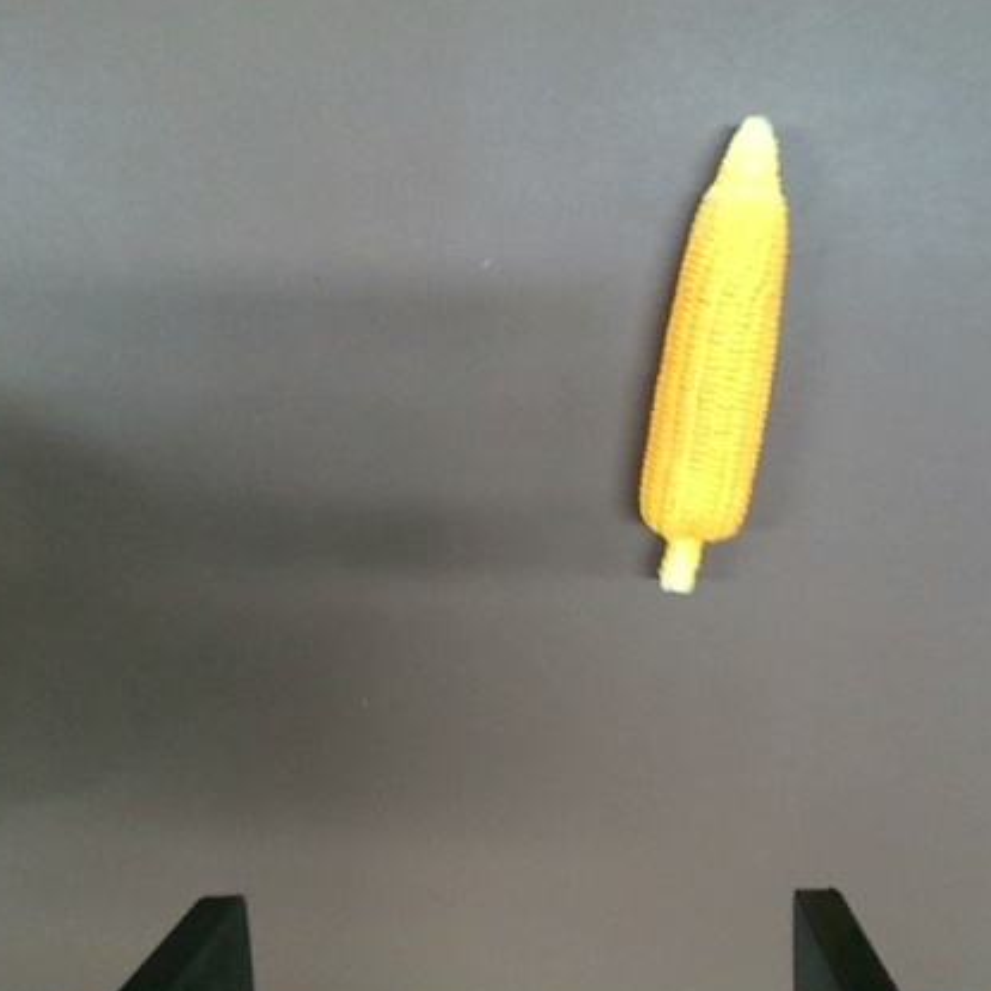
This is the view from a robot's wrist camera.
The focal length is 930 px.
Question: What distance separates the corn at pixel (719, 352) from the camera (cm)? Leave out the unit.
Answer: 38.7

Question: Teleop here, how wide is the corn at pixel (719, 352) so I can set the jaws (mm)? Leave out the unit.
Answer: 49

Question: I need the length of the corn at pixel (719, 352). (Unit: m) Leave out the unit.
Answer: 0.208

